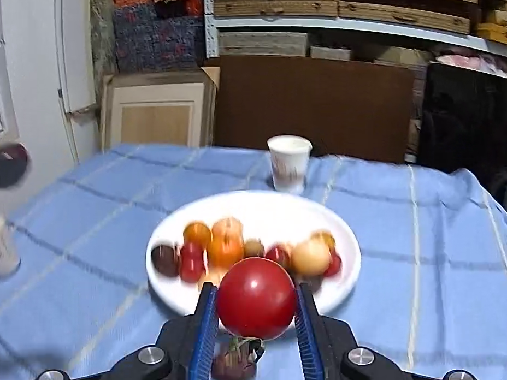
Question: which one closer to camera, the red tomato at column 257, row 306 or the plate at column 255, row 205?
Answer: red tomato

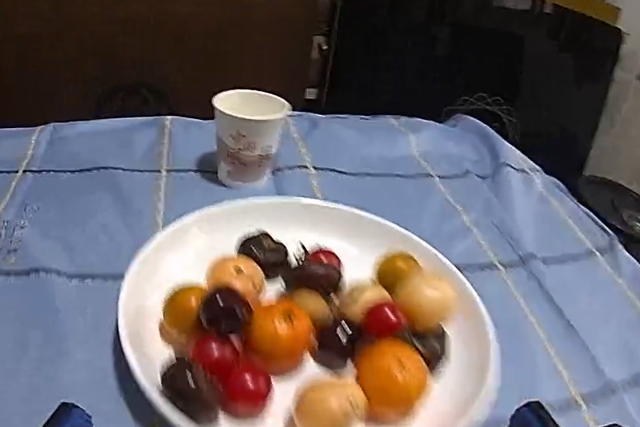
Question: which one closer to camera, the paper cup at column 247, row 136 or the black bin at column 634, row 218?
Answer: paper cup

